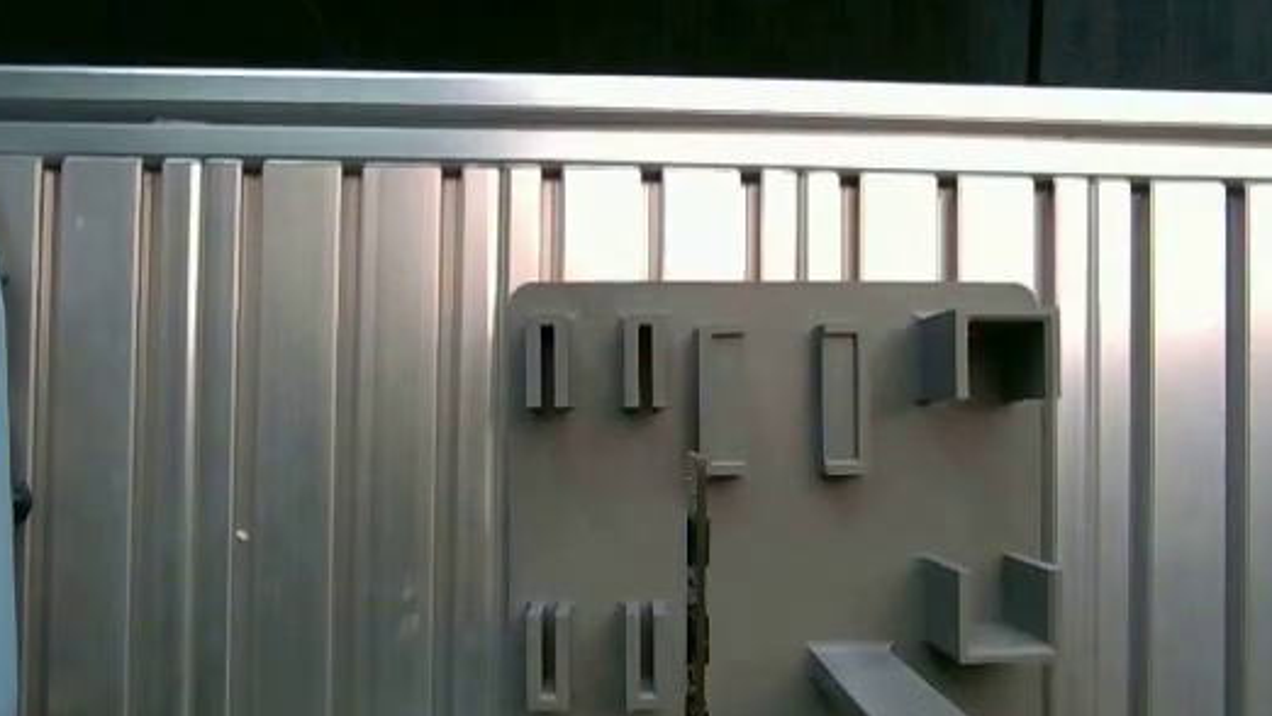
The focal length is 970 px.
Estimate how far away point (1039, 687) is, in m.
0.38
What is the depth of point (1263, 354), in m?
0.39
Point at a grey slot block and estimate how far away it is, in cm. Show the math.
Pixel: (1014, 636)
Opposite edges: (928, 612), (1052, 608)
Size in the image = √((1052 − 928)² + (612 − 608)²) = 124 px
Real size ≈ 4.3 cm
Distance = focal length × real size ÷ size in the image = 970 × 4.3 ÷ 124 = 33.6 cm
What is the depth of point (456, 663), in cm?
37.6
